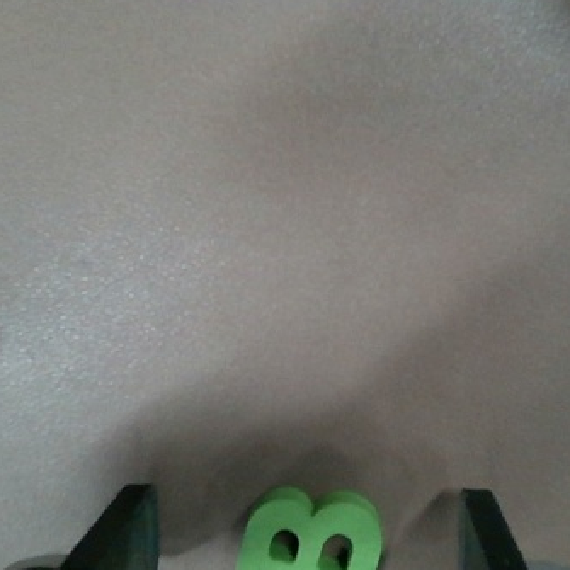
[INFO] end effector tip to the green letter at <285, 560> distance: 0.018 metres
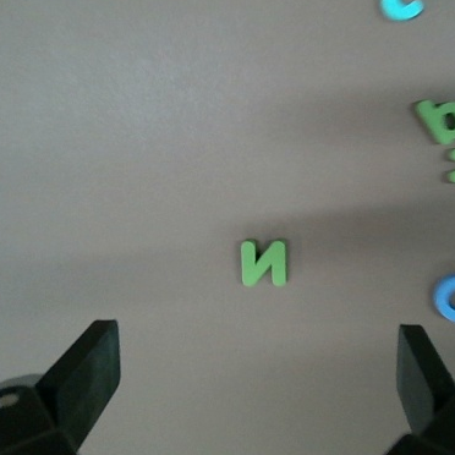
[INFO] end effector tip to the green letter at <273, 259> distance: 0.171 metres
